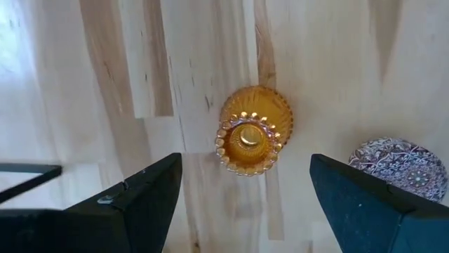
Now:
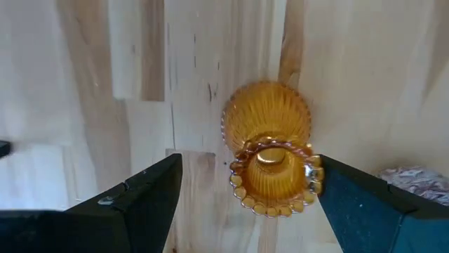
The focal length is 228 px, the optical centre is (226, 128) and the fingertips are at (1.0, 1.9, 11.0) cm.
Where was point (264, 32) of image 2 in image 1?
[242, 50]
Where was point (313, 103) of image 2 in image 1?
[292, 98]
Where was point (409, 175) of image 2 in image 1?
[377, 144]
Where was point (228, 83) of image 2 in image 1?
[221, 94]
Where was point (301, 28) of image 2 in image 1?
[269, 42]
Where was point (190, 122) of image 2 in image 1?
[195, 129]
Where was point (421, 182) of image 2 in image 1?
[384, 146]
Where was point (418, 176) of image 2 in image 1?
[384, 143]
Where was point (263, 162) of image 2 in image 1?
[247, 144]
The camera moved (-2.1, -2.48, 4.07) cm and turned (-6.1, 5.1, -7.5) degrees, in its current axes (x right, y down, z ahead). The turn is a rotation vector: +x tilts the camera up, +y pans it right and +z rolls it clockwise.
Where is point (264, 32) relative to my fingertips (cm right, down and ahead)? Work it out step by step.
In image 1: (242, 50)
Lens distortion: small
Without the rotation = (242, 50) rotated by (6.1, -5.1, 7.5) degrees = (234, 24)
Disparity in x = 234 - 264 = -30 px
Pixels from centre = 234 - 226 = 8 px
Depth = (focal length * move right - pixels from centre * move ahead) / disparity = (228 * (-2.1) - 8 * 4.07) / (-30) = (-478.8 - 32.56) / (-30) = -511.36 / (-30) = 17.0 cm
Right of the camera = (x - centre x) * depth / focal length = (264 - 226) * 17.0 / 228 = 2.8 cm
Down from the camera = (y - centre y) * depth / focal length = (32 - 128) * 17.0 / 228 = -7.2 cm
From the fingertips = (right, down, depth) - fingertips = (2.8, -7.2, 17.0) - (1.0, 1.9, 11.0) = (1.8, -9.1, 6.0) cm
If I closed now, would that point be between the fingertips? no
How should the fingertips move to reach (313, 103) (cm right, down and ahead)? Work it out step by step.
In image 1: (292, 98)
Lens distortion: small
Without the rotation = (292, 98) rotated by (6.1, -5.1, 7.5) degrees = (276, 81)
Disparity in x = 276 - 313 = -37 px
Pixels from centre = 276 - 226 = 50 px
Depth = (focal length * move right - pixels from centre * move ahead) / disparity = (228 * (-2.1) - 50 * 4.07) / (-37) = (-478.8 - 203.5) / (-37) = -682.3 / (-37) = 18.4 cm
Right of the camera = (x - centre x) * depth / focal length = (313 - 226) * 18.4 / 228 = 7.0 cm
Down from the camera = (y - centre y) * depth / focal length = (103 - 128) * 18.4 / 228 = -2.0 cm
From the fingertips = (right, down, depth) - fingertips = (7.0, -2.0, 18.4) - (1.0, 1.9, 11.0) = (6.0, -3.9, 7.4) cm
If I closed now, would that point be between the fingertips? no
